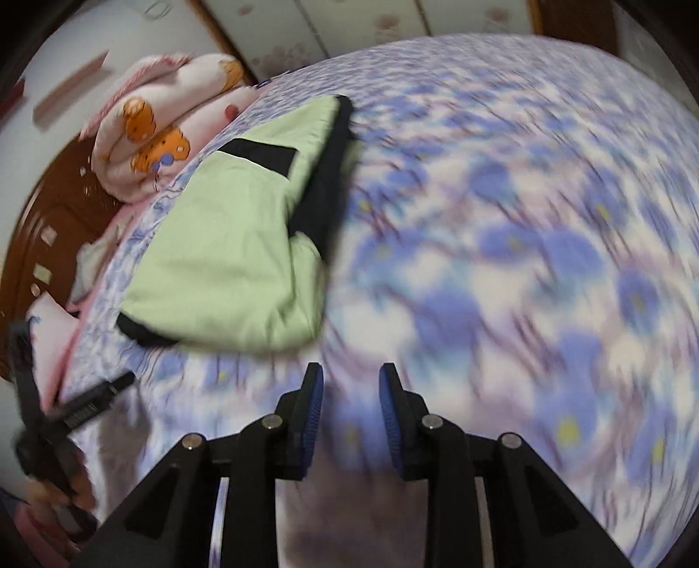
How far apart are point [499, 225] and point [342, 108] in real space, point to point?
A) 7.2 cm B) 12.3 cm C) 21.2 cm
C) 21.2 cm
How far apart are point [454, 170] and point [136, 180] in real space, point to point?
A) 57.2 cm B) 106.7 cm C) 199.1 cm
B) 106.7 cm
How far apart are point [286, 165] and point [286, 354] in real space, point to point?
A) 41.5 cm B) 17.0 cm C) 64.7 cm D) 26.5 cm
B) 17.0 cm
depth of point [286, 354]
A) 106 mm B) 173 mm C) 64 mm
B) 173 mm
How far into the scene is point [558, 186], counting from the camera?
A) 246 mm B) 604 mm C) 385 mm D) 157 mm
D) 157 mm
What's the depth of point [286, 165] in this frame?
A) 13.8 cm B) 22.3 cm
B) 22.3 cm
